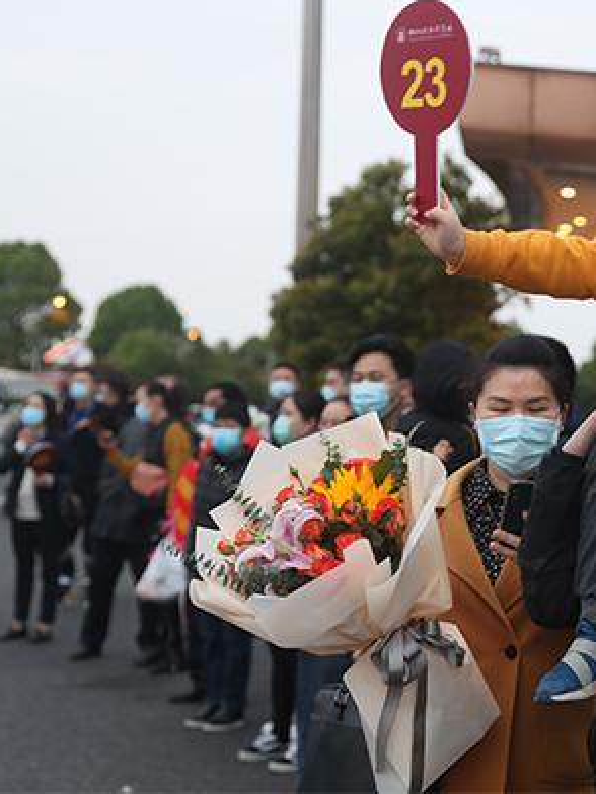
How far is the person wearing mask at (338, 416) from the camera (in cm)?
564.5
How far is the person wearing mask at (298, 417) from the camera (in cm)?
624.6
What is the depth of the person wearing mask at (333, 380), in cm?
756.6
